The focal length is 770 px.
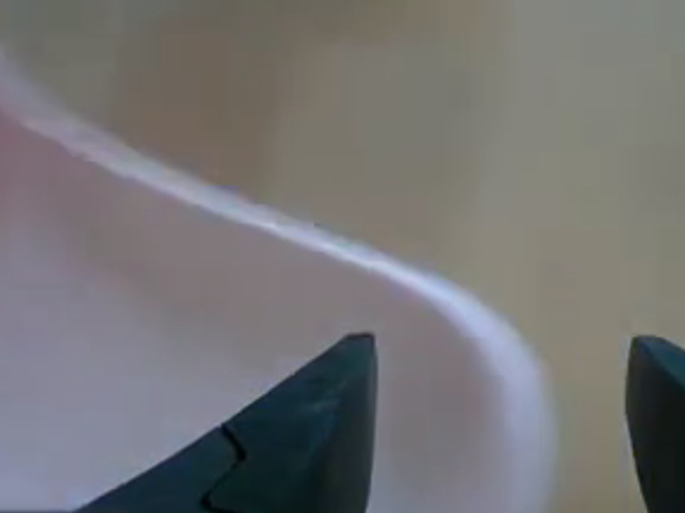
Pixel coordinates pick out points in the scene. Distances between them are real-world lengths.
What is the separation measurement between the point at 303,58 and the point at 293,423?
12.7 centimetres

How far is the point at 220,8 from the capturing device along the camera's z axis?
0.650ft

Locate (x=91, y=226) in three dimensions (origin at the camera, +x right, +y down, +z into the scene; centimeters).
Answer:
(-5.6, -0.7, 18.1)

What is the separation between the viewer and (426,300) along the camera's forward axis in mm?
155

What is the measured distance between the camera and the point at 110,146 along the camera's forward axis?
0.617 ft

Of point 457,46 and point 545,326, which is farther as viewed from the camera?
point 457,46

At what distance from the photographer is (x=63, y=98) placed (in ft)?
0.646

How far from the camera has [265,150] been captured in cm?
17.8

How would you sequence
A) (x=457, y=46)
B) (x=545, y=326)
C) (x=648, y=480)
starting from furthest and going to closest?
(x=457, y=46) → (x=545, y=326) → (x=648, y=480)

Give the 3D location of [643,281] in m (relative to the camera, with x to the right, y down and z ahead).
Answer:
(0.060, 0.005, 0.147)

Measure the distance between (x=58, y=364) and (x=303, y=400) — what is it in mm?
104

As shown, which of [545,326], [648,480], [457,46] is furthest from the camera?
[457,46]

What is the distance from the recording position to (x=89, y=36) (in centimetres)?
20.3

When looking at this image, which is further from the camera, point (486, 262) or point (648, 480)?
point (486, 262)

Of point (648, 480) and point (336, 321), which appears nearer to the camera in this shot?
point (648, 480)

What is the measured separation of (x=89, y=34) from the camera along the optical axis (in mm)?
204

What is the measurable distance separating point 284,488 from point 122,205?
0.128 metres

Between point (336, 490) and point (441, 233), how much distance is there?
8.7 centimetres

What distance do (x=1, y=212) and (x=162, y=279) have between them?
46 mm

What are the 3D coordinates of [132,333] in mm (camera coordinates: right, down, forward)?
(-44, 16, 170)

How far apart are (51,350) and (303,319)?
0.055 meters

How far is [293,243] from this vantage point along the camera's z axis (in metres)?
0.166

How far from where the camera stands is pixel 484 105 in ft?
0.560
